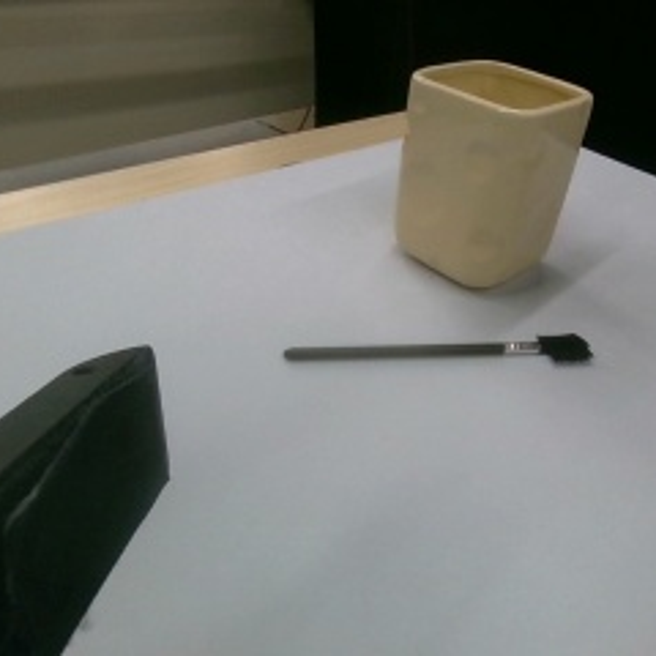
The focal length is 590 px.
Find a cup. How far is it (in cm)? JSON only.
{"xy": [498, 116], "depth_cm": 28.7}
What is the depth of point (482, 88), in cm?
36.6
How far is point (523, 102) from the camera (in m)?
0.357
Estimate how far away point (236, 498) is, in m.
0.224
